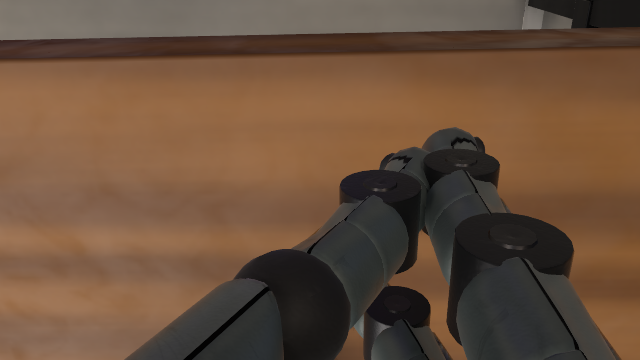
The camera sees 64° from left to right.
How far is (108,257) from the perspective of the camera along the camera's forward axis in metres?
0.245

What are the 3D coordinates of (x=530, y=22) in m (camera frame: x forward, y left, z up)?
(1.062, -0.433, 0.324)

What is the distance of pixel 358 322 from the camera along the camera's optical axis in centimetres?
13.1

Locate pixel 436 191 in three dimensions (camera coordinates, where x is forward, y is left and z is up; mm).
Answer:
(104, -23, -2)

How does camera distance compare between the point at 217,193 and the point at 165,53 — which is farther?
the point at 217,193

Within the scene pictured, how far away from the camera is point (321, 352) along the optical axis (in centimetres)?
7.1

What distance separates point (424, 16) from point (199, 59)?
3.087 ft

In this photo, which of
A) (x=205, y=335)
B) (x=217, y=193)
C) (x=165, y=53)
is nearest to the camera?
(x=205, y=335)

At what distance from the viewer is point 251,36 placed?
245 millimetres

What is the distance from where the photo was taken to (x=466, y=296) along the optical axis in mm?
75

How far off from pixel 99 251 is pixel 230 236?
6.3 cm

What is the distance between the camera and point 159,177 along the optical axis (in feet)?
0.747

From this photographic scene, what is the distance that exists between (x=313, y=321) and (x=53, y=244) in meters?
0.213

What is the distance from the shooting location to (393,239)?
90mm

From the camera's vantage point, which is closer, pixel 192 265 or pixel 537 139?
pixel 537 139

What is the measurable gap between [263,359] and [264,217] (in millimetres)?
176

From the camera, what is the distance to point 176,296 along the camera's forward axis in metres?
0.255

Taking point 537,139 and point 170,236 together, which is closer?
point 537,139

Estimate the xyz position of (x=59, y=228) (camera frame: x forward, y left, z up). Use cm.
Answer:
(23.9, 12.1, -2.2)

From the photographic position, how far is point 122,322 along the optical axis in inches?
10.30

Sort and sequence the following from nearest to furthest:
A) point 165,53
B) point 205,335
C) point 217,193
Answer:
point 205,335 → point 165,53 → point 217,193

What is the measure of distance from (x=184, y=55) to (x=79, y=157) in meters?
0.066

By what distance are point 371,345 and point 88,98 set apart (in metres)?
0.158
